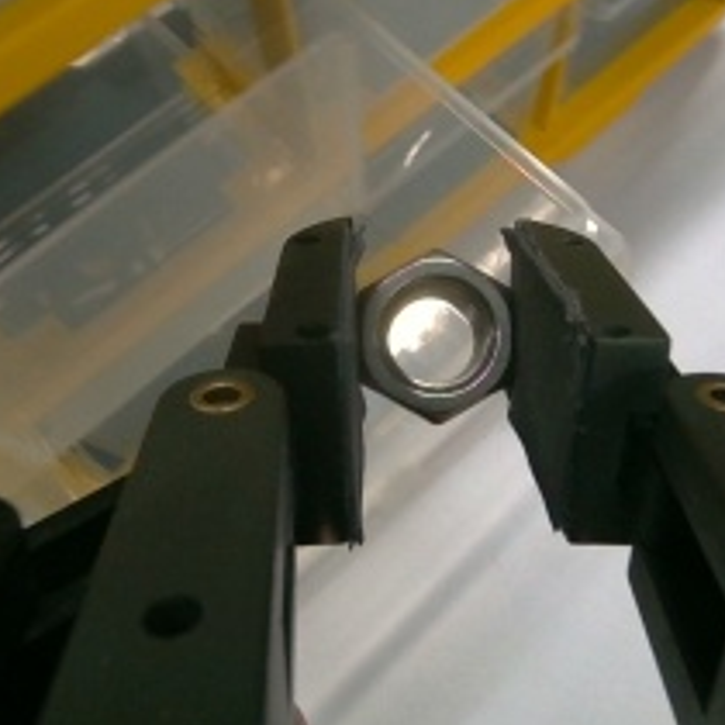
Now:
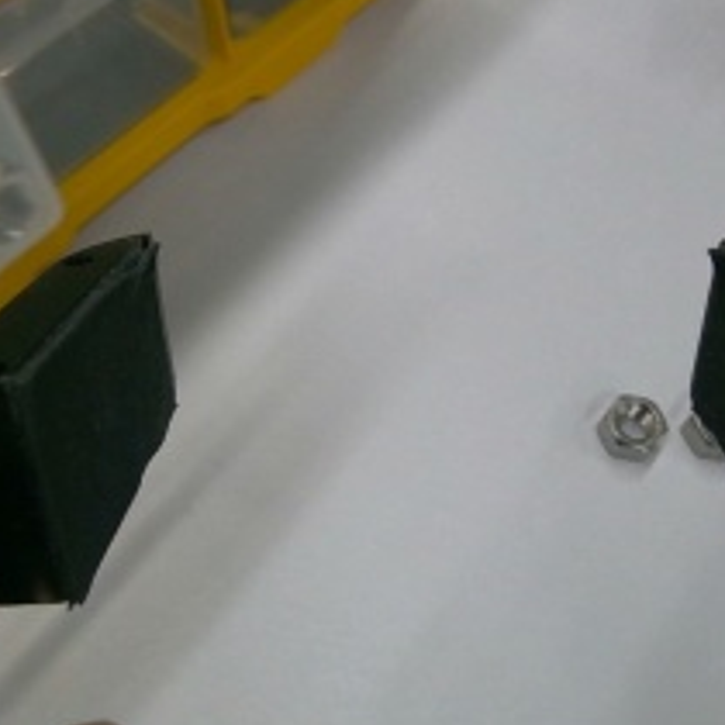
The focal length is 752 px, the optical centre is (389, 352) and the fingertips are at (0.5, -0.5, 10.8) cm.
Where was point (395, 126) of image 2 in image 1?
[689, 200]
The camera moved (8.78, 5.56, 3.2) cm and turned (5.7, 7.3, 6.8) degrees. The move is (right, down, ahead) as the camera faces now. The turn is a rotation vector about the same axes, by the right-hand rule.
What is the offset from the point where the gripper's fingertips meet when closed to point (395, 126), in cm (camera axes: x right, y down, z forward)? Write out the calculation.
Match in image 1: (689, 200)
Lens distortion: small
Corrected for the turn = (689, 200) rotated by (-5.7, -7.3, -6.8) degrees = (565, 254)
Parallax in x = 565 - 395 = 170 px
Pixels from centre = 565 - 389 = 176 px
Depth = (focal length * move right - pixels from centre * move ahead) / parallax = (752 * 8.78 - 176 * 3.2) / 170 = (6602.56 - 563.2) / 170 = 6039.36 / 170 = 35.5 cm
Right of the camera = (x - centre x) * depth / focal length = (395 - 389) * 35.5 / 752 = 0.3 cm
Down from the camera = (y - centre y) * depth / focal length = (126 - 352) * 35.5 / 752 = -10.7 cm
Offset = (right, down, depth) - fingertips = (0.3, -10.7, 35.5) - (0.5, -0.5, 10.8) = (-0.2, -10.2, 24.7) cm
Between the fingers? no
